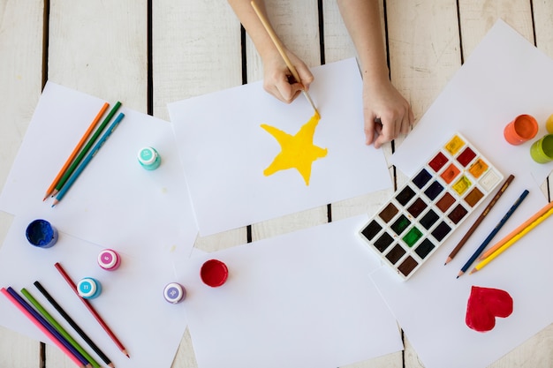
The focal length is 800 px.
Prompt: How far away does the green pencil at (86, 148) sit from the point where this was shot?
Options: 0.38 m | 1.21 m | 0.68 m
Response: 1.21 m

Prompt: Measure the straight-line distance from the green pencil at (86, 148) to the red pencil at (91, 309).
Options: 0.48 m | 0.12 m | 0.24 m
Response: 0.24 m

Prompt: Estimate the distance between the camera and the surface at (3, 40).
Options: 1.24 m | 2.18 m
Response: 1.24 m

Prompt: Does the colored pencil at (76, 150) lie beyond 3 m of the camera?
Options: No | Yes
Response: No

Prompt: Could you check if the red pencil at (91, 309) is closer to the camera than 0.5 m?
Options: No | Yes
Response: No

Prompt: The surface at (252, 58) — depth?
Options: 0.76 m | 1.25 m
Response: 1.25 m

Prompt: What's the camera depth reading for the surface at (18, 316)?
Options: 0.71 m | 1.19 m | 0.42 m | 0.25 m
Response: 1.19 m

